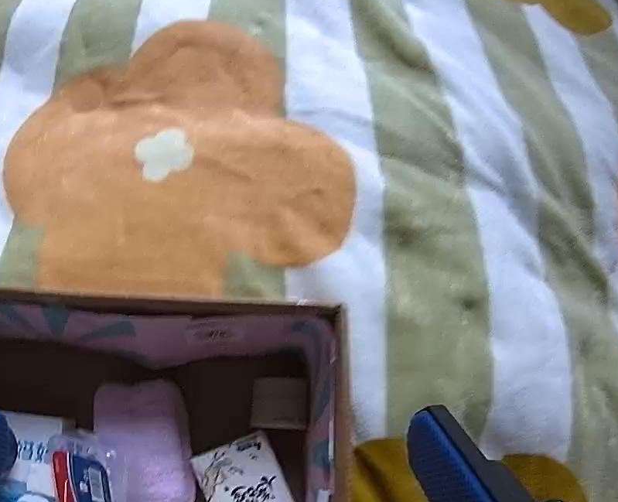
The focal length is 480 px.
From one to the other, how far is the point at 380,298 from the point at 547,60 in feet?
1.09

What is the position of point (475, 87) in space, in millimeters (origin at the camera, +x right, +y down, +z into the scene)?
(152, -143, 384)

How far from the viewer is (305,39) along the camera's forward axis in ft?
1.19

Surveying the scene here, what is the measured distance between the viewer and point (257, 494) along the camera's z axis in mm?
255

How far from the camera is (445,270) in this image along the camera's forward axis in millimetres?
323

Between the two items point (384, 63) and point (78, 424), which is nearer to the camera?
point (78, 424)

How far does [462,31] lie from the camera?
1.352ft

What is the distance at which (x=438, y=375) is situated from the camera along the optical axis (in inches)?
11.56

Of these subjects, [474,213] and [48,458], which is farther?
[474,213]

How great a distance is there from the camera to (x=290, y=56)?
13.93 inches

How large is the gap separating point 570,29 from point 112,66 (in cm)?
49.1

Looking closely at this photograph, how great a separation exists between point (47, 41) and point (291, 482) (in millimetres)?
371

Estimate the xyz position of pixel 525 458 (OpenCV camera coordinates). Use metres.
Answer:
(0.166, 0.144, 0.296)

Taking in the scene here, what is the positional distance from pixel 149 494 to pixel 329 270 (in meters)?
0.17

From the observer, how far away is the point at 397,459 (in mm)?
273

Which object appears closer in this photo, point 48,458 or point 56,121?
point 48,458

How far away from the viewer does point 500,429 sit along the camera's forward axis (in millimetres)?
296

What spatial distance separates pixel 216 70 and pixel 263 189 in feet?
0.35

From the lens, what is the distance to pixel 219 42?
0.34m

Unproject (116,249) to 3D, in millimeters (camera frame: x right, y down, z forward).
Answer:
(-120, -2, 279)

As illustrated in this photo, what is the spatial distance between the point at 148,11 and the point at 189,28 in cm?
4.1
